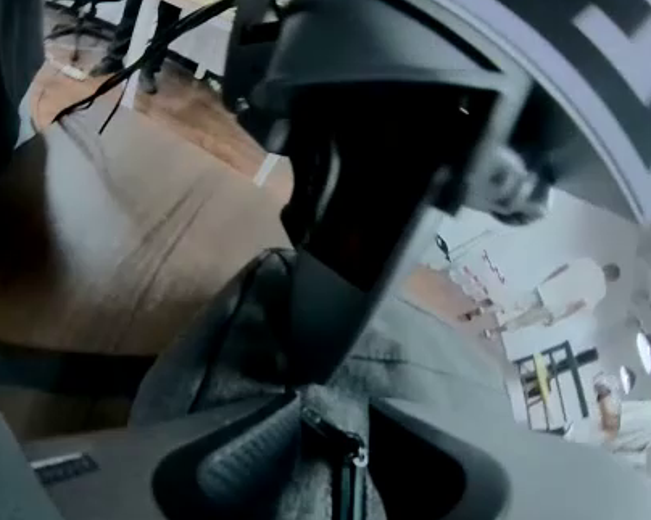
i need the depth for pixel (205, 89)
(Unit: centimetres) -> 180.9cm.
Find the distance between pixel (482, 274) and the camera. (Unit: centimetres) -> 308.4cm.
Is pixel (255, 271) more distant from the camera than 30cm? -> No.
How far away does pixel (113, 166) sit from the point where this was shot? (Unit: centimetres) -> 20.6cm.
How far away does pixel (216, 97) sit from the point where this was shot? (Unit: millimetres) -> 1842mm.
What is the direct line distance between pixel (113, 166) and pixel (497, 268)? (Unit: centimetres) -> 384.6cm.
